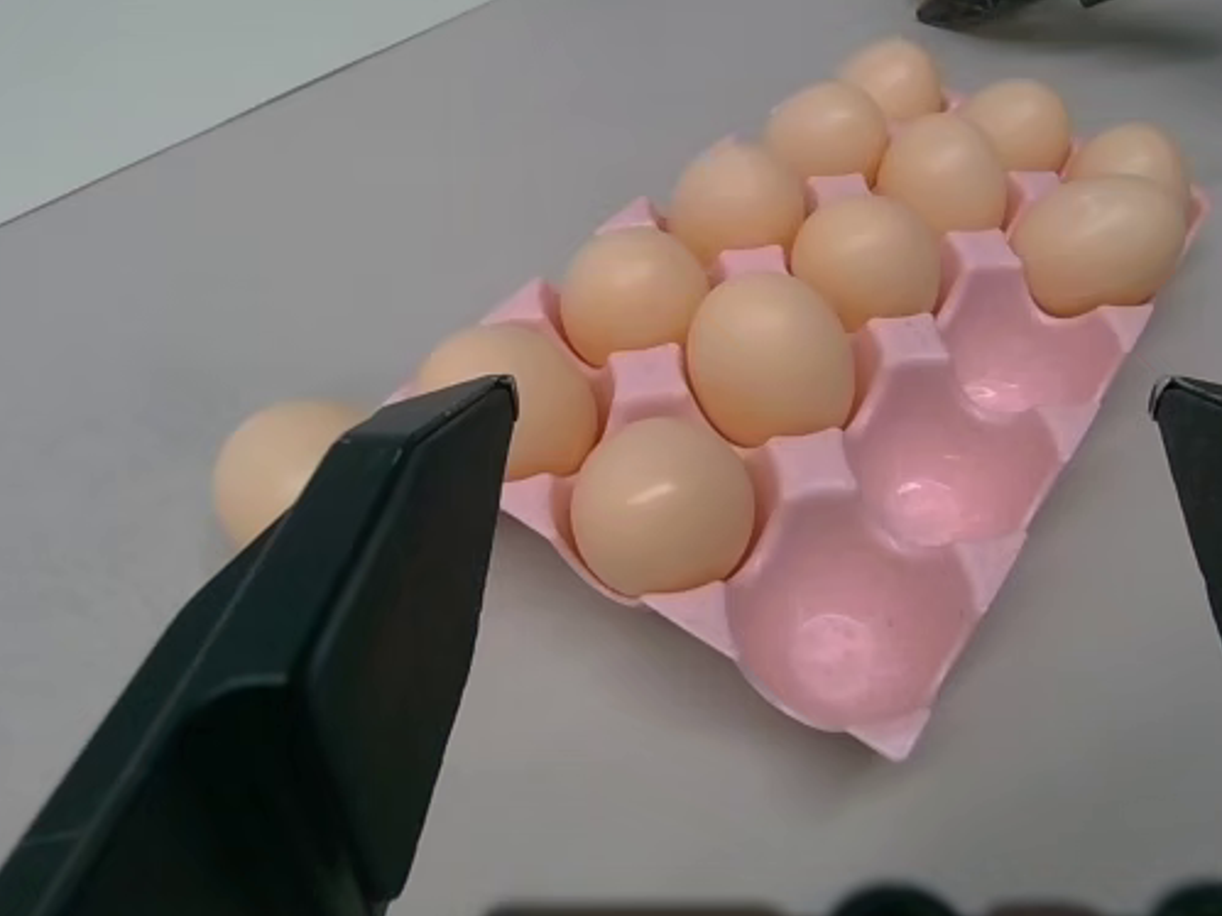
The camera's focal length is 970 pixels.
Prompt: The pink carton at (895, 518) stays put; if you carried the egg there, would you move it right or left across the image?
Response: right

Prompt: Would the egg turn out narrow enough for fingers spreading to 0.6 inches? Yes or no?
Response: No

